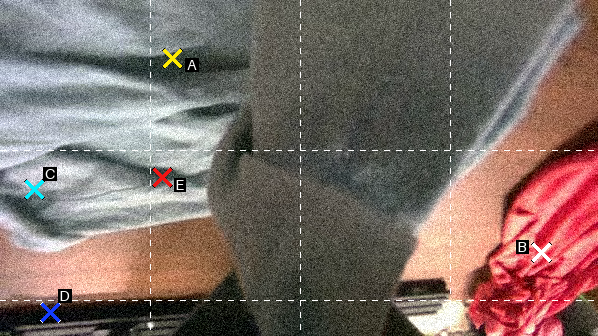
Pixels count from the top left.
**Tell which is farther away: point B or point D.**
point B

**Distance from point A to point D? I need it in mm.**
347 millimeters

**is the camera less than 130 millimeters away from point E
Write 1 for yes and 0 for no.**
0

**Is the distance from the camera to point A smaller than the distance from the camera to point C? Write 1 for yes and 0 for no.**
1

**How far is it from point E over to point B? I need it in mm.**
483 millimeters

